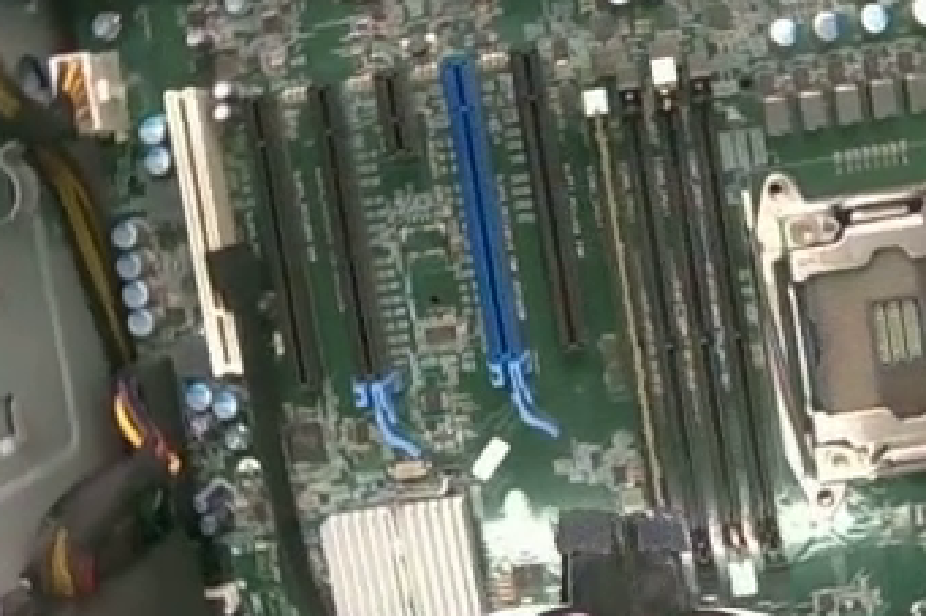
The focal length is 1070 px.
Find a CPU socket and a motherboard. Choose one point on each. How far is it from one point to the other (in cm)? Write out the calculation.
CPU socket: pixel (897, 310), depth ≈ 31.6 cm
Motherboard: pixel (742, 199), depth ≈ 31.9 cm
Gap across the image ≈ 5.6 cm
Depth gap = 31.9 - 31.6 = 0.3 cm
Distance = √(gap across the image² + depth gap²) = √(5.6² + 0.3²) = 5.6 cm
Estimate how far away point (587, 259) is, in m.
0.323
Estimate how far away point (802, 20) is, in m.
0.316
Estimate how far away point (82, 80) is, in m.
0.305
